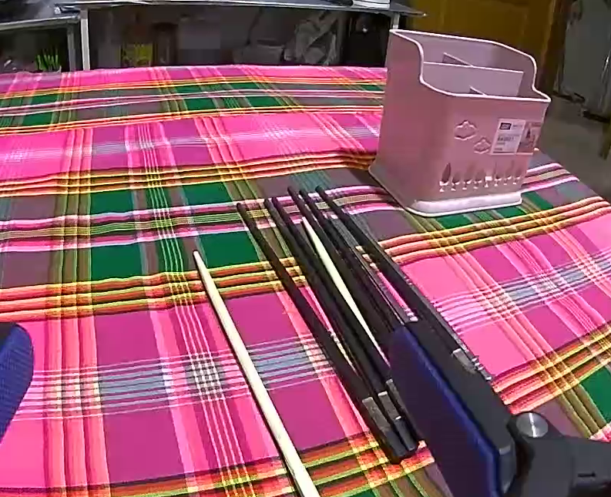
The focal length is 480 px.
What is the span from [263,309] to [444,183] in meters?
0.206

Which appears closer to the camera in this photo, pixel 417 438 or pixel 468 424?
pixel 468 424

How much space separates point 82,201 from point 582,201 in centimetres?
51.6

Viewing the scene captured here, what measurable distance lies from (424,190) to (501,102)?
10.3 cm

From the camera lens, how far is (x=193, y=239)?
13.25 inches

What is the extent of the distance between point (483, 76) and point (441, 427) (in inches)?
15.50

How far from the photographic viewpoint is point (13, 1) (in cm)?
97.5

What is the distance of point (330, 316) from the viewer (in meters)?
0.295

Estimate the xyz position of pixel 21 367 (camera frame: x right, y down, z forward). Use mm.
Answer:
(-65, 30, 95)

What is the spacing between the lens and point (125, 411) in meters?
0.217

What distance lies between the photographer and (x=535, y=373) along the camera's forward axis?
10.81 inches

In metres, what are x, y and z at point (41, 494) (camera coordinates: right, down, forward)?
(-0.111, 0.116, 0.169)

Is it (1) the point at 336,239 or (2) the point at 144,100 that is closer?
(1) the point at 336,239

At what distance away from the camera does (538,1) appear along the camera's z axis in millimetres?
1758

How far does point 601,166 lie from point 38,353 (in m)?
3.157

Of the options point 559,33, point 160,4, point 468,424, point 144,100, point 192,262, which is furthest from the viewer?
point 559,33

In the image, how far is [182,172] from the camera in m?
0.410

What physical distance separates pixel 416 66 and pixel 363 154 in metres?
0.141

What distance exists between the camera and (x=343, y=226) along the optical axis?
379 mm

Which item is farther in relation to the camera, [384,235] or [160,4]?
[160,4]

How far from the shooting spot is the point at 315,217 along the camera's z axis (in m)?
0.383

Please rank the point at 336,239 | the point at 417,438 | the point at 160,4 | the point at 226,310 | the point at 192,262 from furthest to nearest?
the point at 160,4 > the point at 336,239 > the point at 192,262 > the point at 226,310 > the point at 417,438

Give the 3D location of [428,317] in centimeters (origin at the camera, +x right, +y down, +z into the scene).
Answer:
(8.1, 4.6, 30.2)
